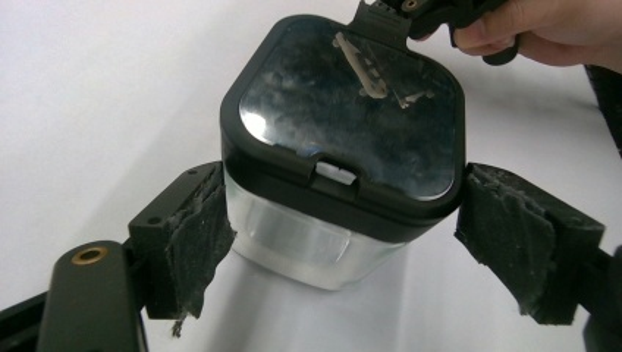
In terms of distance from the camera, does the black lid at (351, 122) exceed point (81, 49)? nope
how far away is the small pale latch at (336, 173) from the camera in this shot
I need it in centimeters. 9.0 centimeters.
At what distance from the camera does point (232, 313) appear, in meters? Maybe 0.138 meters.
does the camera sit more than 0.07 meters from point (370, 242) yep
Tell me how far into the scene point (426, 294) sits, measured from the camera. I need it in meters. 0.162 meters.
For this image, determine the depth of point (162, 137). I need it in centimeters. I'd say 18.1 centimeters.
